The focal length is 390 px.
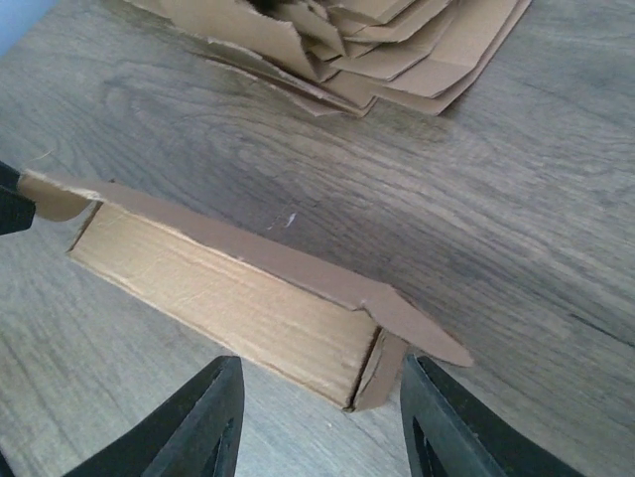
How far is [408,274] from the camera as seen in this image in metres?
0.25

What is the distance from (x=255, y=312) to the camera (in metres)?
0.17

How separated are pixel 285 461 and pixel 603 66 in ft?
1.13

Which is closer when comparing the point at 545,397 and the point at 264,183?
the point at 545,397

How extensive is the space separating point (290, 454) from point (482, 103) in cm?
27.6

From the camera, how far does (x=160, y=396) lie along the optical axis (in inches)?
10.45

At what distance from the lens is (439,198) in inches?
10.56

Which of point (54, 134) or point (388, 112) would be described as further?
point (54, 134)

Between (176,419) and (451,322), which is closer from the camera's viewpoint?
(176,419)

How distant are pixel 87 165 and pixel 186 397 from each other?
381 mm

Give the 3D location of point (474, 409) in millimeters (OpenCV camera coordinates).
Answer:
(27, 29, 64)

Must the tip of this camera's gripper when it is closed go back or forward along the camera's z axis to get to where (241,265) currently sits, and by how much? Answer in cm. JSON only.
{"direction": "forward", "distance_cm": 8.9}

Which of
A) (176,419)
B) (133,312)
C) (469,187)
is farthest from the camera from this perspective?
(133,312)

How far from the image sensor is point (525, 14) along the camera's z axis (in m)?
0.31

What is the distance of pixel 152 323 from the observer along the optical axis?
0.29 m

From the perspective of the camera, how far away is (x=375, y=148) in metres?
0.30

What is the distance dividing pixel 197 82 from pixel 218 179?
0.403ft

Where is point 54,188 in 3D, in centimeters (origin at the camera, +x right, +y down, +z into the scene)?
(-13.2, -2.5, 19.3)

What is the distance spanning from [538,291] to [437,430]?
194 millimetres

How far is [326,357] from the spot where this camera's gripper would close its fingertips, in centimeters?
6.8

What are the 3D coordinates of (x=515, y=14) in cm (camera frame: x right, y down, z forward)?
(15.9, -17.8, 30.5)

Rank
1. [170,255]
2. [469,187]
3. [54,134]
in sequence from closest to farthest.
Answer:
[170,255] → [469,187] → [54,134]

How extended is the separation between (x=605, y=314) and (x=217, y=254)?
21.5 centimetres

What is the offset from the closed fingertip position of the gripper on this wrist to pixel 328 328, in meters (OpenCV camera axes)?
(0.004, 0.004, 0.070)

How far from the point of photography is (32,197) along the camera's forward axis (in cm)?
19.2

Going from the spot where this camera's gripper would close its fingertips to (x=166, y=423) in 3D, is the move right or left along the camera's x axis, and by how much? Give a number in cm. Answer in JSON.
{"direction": "left", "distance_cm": 2.5}

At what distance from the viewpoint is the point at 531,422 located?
8.06 inches
